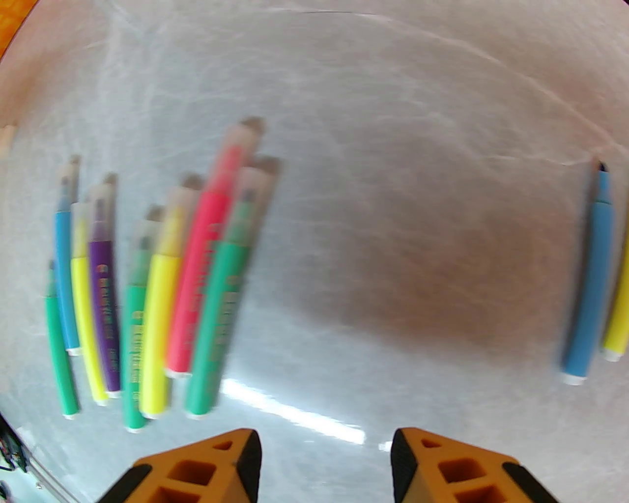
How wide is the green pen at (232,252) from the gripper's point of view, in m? 0.017 m.
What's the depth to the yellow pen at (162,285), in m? 0.156 m.
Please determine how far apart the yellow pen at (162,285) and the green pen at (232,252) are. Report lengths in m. 0.042 m.
